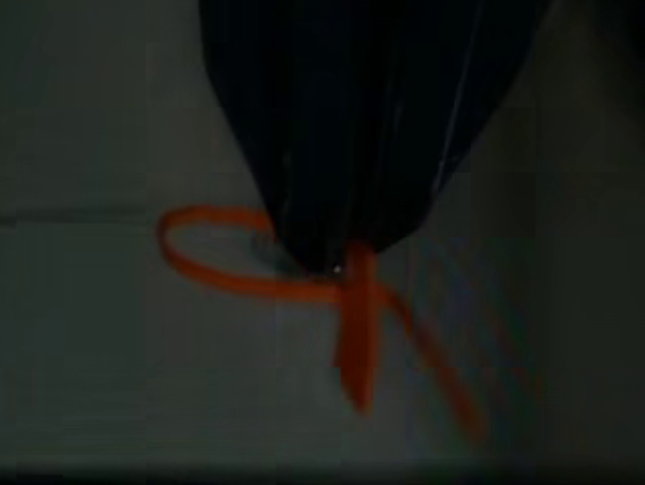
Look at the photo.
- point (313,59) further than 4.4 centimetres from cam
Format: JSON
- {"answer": true}
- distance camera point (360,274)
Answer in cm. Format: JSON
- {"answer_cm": 10.3}
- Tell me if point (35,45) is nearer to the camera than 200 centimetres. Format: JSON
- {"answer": true}
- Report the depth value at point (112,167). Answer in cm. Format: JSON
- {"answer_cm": 86.2}
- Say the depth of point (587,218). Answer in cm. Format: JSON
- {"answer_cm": 88.6}
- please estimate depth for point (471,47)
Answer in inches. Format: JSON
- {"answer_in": 2.9}
